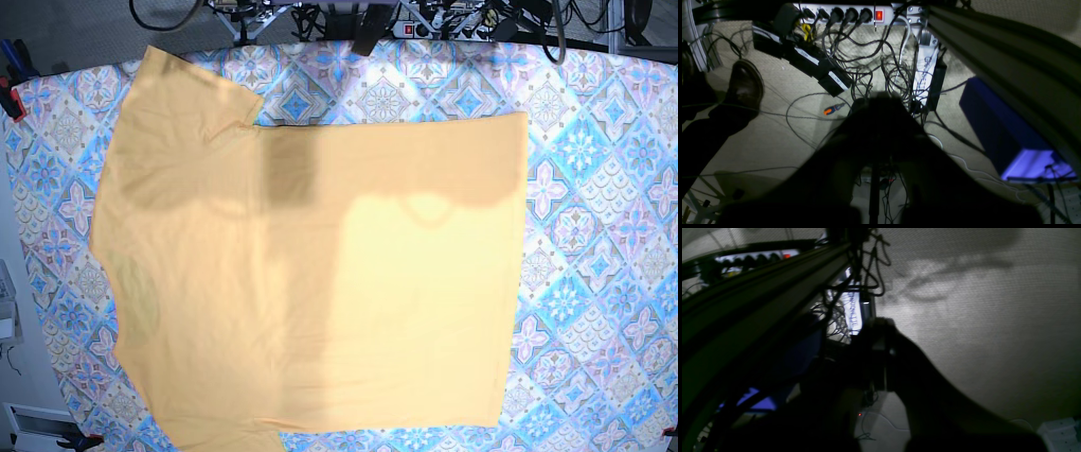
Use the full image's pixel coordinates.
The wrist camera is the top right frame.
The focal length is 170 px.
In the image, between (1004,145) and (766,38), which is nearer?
(1004,145)

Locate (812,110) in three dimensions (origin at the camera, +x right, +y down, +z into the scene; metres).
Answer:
(-0.340, -0.014, 0.790)

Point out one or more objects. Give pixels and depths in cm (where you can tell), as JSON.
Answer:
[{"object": "blue box", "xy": [1006, 133]}, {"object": "orange-handled screwdriver", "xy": [833, 109], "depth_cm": 77.5}, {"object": "brown leather shoe", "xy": [746, 85], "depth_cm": 69.4}, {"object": "white power strip", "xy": [889, 14], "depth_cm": 47.3}]

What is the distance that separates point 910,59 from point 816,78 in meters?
0.37

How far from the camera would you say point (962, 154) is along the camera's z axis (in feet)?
2.92

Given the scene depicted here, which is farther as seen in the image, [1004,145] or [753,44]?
[753,44]

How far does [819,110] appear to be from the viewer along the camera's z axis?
31.05 inches

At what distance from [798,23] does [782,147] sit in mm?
702

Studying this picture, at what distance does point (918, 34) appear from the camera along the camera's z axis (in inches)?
19.68

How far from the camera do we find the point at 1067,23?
56.0 centimetres

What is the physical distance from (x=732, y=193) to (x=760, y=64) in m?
1.19

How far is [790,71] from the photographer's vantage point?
0.69 metres

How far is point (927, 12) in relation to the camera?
42.1 cm

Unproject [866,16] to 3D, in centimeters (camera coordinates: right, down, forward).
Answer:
(-5.3, -27.1, 47.0)

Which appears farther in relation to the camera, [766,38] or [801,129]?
[801,129]

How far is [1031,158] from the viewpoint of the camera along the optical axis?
4.82 inches

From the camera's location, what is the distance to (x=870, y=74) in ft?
2.16

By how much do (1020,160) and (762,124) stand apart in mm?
1019
